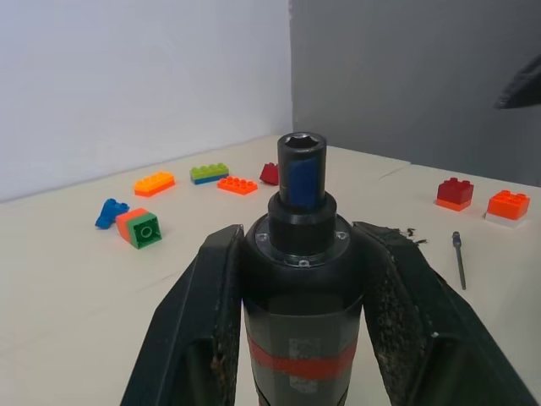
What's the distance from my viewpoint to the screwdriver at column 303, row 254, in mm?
80mm.
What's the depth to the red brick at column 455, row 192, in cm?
41.7cm.
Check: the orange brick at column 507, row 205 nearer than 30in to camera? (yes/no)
Yes.
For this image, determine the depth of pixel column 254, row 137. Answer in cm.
82.7cm.
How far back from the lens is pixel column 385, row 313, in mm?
73mm.
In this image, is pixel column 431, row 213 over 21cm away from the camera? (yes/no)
Yes.
